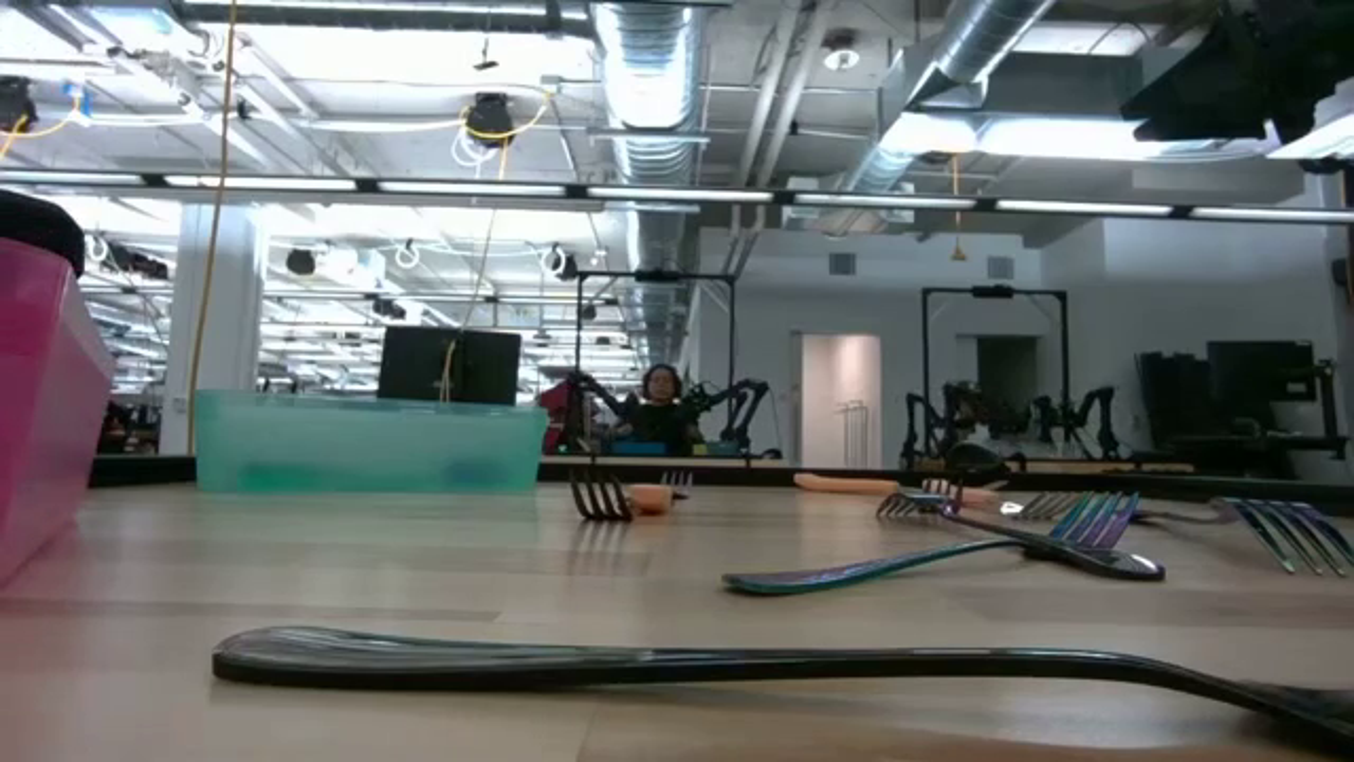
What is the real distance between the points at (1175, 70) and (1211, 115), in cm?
6.9
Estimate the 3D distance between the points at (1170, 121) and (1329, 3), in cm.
10.4
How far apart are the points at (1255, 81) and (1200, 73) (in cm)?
3.9
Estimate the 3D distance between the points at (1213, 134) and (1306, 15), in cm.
13.8
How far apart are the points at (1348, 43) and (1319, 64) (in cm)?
1.6
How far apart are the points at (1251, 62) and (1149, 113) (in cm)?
6.2
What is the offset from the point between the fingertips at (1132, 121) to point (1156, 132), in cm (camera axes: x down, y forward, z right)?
0.4, 1.0, 2.4
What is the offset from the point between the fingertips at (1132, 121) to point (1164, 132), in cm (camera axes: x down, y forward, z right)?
0.5, 0.7, 2.8
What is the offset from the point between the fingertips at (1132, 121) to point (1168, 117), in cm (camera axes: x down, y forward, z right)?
-0.5, 0.6, 3.0
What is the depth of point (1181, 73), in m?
0.447
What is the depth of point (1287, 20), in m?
0.371
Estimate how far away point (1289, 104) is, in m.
0.503
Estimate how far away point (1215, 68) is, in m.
0.436
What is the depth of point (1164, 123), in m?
0.505
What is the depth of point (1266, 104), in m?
0.475
